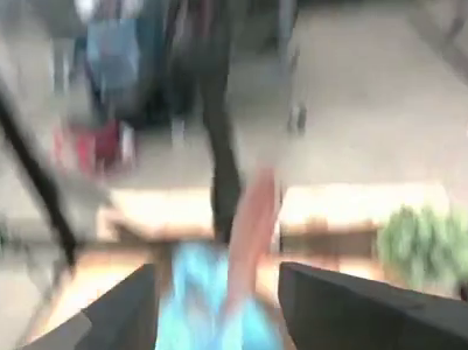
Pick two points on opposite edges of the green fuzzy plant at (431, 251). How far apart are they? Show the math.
True size ≈ 11.7 cm
Edges: (431, 208), (431, 286)
Size in pixels = 286 − 208 = 78 px
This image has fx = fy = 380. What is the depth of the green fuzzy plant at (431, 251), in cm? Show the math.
Distance = focal length × true size / size in pixels = 380 × 11.7 / 78 = 57.0 cm
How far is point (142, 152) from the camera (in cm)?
265.6
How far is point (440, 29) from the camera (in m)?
3.192
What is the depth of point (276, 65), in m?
2.396
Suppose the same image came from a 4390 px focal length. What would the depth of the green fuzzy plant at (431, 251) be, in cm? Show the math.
Distance = focal length × true size / size in pixels = 4390 × 11.7 / 78 = 658.5 cm
